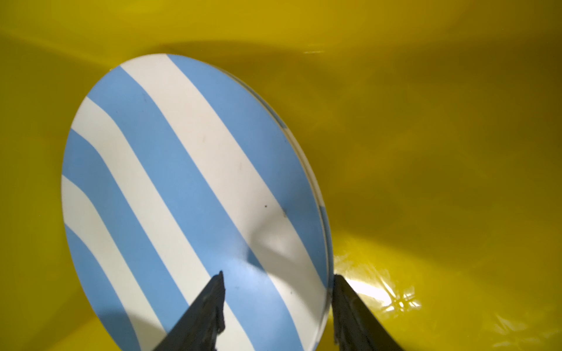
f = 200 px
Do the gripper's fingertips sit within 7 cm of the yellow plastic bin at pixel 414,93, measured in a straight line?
no

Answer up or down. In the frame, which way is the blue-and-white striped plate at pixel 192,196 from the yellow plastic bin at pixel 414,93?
down

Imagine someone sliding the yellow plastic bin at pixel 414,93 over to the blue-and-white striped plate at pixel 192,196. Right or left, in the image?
left

